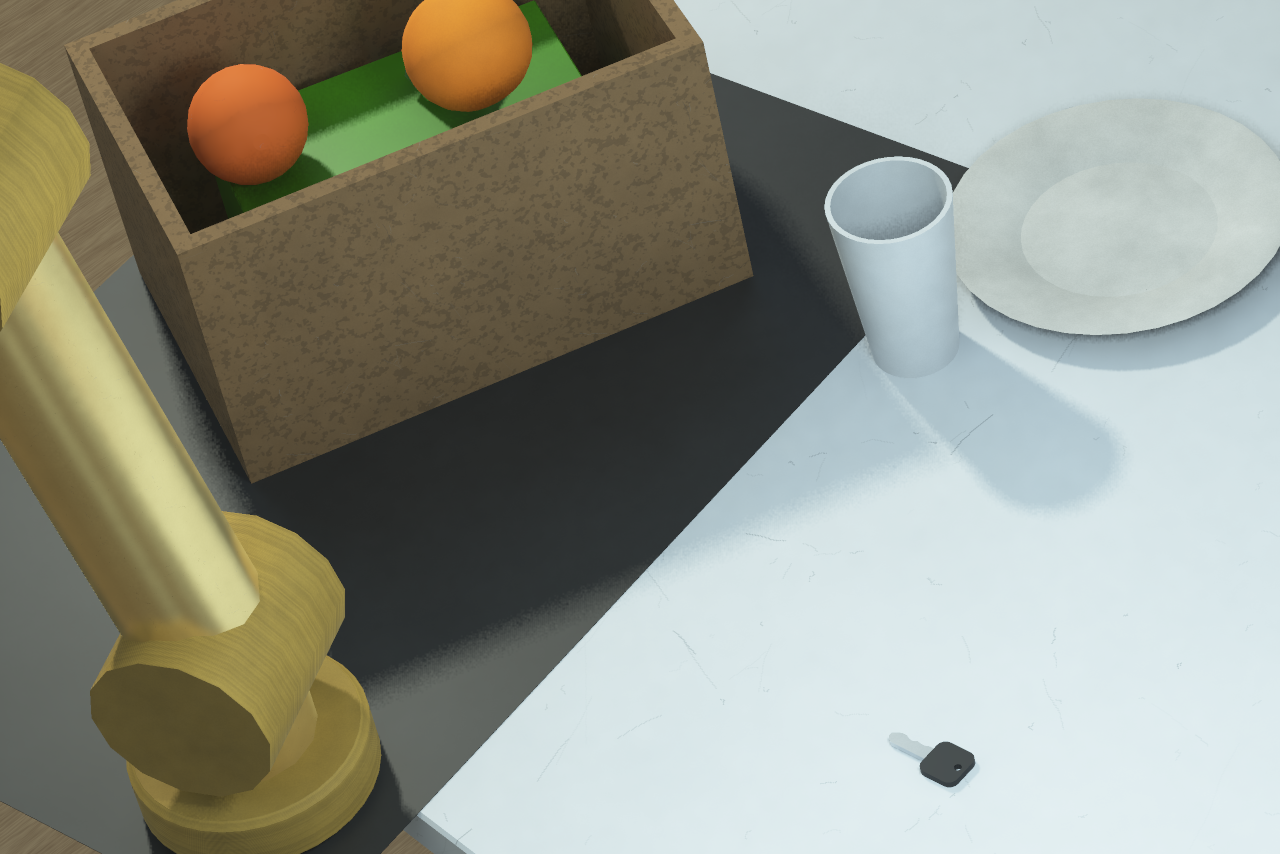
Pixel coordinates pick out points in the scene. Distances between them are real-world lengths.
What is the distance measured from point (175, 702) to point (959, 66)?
675 mm

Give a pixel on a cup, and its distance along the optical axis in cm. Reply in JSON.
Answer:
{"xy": [899, 260], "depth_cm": 255.4}

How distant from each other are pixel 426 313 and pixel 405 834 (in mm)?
820

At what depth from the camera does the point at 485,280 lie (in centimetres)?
263.0

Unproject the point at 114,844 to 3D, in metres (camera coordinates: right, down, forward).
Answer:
(-0.266, 0.212, 2.483)

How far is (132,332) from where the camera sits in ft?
9.054

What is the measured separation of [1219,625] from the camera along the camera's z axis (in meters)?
2.460

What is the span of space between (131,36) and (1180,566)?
25.56 inches

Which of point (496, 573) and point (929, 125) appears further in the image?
point (929, 125)

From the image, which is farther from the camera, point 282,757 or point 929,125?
point 929,125

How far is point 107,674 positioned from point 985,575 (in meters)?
0.456

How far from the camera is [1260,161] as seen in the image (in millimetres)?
2678

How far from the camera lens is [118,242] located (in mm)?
3872

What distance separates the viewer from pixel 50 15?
13.436 feet

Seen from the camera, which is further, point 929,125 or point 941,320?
point 929,125

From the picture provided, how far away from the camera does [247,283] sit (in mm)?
2568

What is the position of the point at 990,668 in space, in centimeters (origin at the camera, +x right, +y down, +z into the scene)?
(17.6, 12.2, 246.6)

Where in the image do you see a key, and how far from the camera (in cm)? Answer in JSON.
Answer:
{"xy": [937, 759], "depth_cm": 242.4}

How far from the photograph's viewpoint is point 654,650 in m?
2.515
